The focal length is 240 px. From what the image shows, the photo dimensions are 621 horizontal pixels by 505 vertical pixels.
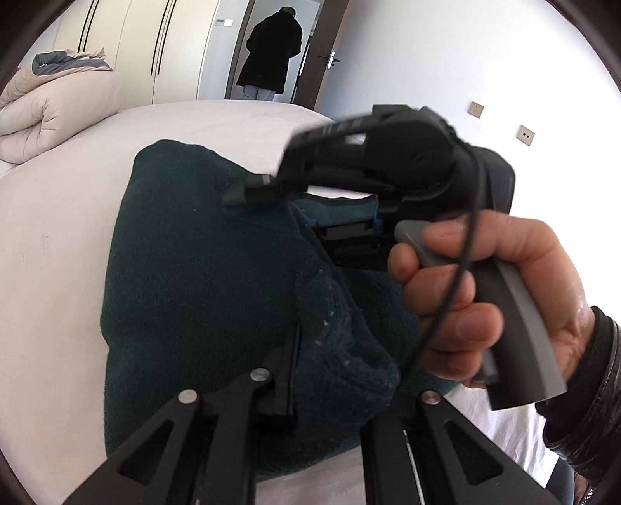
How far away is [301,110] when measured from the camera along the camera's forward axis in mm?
881

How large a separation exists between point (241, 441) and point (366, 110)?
5.843 ft

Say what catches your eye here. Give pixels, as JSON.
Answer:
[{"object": "rolled beige duvet", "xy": [46, 113]}, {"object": "white bed", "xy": [58, 217]}, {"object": "dark teal knit garment", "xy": [202, 272]}, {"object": "black coat", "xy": [271, 54]}]

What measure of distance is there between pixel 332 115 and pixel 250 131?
1542mm

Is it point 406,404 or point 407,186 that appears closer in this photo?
point 406,404

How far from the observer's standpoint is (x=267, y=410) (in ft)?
0.231

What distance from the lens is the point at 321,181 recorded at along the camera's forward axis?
12.1 centimetres

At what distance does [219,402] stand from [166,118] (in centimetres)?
80.1

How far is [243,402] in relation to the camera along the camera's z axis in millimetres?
70

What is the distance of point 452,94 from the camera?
813mm

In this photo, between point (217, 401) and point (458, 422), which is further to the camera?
point (217, 401)

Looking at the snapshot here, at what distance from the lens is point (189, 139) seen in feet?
1.251

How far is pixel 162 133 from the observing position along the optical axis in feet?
1.310

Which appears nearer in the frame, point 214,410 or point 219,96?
point 214,410

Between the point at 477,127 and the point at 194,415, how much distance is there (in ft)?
4.332

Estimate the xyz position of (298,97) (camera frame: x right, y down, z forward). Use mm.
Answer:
(-115, -1639, 1853)

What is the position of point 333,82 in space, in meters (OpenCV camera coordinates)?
(0.191, -1.524, 1.515)

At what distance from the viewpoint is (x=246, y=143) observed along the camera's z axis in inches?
15.89
